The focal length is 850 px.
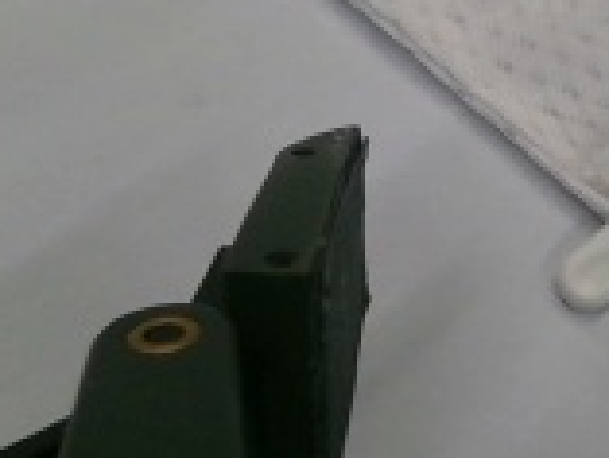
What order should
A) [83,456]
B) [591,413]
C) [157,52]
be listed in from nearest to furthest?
1. [83,456]
2. [591,413]
3. [157,52]

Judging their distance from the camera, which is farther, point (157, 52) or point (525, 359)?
point (157, 52)

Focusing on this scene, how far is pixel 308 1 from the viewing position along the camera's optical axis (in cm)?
17.4

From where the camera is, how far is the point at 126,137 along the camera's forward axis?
0.158 metres

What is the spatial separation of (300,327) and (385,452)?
0.065 meters

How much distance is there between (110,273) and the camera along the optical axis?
5.78 inches

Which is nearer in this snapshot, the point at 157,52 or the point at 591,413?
the point at 591,413

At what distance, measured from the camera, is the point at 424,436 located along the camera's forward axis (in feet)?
0.448

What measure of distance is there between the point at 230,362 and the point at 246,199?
8.3cm

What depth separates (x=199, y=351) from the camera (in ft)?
0.243

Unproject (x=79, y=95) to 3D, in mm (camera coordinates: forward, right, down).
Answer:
(162, -41, -25)

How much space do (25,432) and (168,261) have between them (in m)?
0.034

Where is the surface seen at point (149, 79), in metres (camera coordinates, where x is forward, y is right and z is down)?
(0.164, -0.029, -0.028)

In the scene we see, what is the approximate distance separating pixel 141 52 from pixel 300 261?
100mm

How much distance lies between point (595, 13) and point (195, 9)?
84 millimetres

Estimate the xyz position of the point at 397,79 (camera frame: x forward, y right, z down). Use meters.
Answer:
(0.167, 0.019, -0.030)

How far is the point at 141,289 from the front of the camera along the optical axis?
0.146 m

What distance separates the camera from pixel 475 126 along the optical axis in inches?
6.42

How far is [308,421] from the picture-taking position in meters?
0.079

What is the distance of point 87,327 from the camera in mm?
143

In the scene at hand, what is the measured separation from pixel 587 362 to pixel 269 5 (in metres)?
0.094

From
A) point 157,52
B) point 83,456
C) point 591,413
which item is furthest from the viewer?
point 157,52
